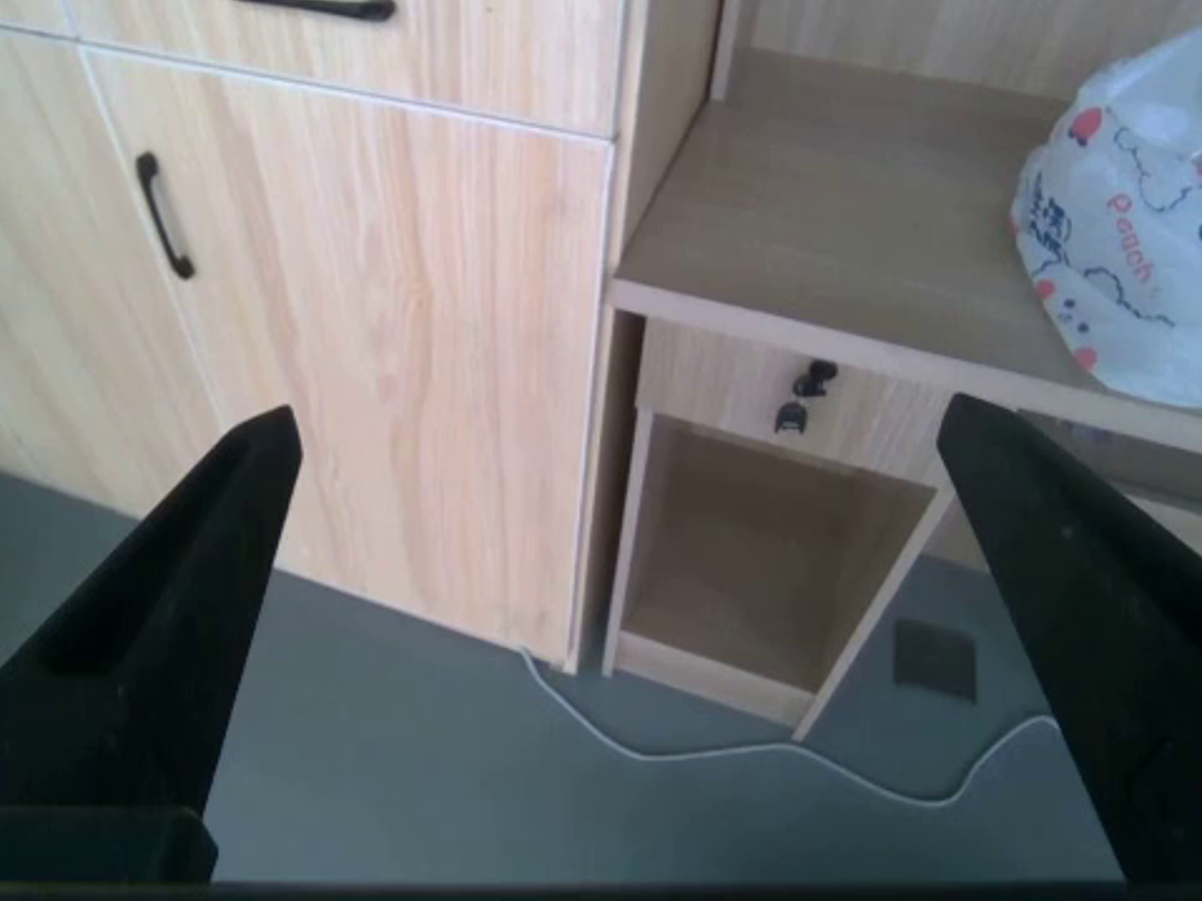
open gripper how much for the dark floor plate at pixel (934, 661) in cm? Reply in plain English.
Just about 10.7cm.
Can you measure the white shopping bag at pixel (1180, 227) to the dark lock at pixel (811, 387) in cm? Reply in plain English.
approx 24.1cm
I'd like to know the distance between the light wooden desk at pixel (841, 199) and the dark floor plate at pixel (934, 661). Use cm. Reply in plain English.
I get 68.3cm.
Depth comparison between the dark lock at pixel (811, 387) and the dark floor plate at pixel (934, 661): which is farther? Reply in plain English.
It's the dark floor plate.
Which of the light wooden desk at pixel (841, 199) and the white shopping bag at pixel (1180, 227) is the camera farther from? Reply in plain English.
The light wooden desk is the more distant one.
